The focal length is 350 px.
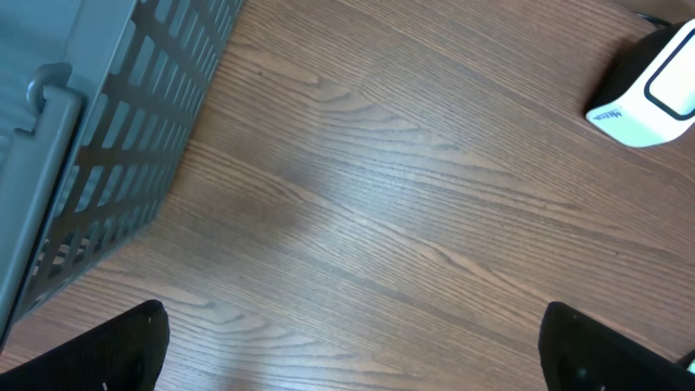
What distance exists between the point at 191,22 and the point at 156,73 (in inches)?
1.95

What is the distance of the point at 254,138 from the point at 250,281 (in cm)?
16.5

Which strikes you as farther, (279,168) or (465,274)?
(465,274)

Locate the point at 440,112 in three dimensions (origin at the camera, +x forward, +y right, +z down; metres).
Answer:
(0.425, 0.110, -0.101)

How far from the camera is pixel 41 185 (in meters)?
0.123

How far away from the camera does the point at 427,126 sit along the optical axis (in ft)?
1.391

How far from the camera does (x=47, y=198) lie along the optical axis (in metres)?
0.126

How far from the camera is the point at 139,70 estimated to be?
0.594ft

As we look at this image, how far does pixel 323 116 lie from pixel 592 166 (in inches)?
14.02

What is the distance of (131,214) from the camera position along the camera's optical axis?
27.0 centimetres

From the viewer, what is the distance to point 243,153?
397 mm

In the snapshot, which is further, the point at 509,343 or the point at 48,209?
the point at 509,343

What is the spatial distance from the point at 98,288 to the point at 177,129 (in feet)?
0.730

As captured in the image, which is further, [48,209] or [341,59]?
[341,59]

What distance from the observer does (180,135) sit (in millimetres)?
316

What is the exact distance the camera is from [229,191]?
39.8 centimetres

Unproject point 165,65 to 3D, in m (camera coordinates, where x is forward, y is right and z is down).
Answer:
(0.213, -0.112, -0.079)
